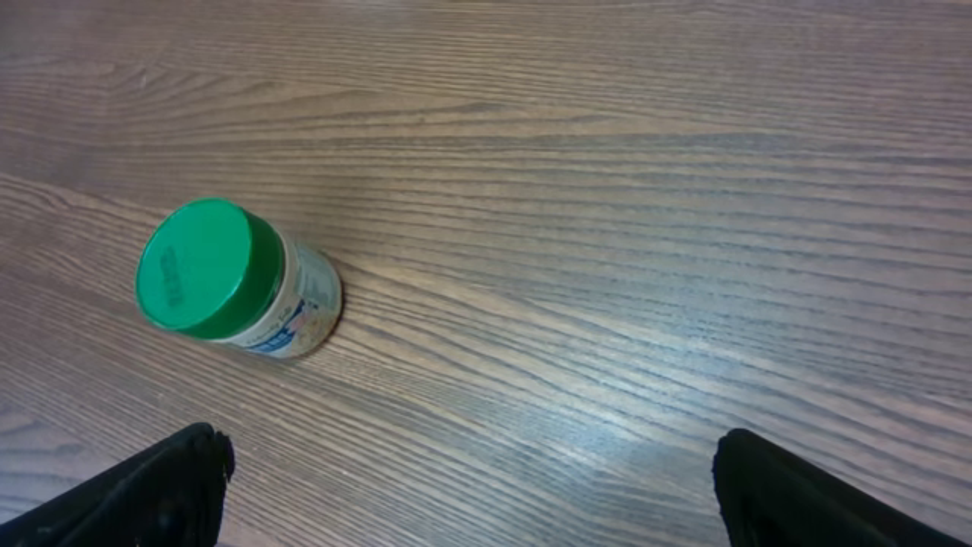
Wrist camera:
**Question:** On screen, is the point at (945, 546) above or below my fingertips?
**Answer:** below

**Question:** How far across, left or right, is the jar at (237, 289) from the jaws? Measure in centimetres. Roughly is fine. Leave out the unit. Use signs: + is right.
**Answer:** -11

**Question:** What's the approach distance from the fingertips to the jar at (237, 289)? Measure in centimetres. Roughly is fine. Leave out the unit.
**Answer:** 12

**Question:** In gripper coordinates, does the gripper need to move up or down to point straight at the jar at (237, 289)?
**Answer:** down

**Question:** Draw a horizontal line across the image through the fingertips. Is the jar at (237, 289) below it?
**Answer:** no

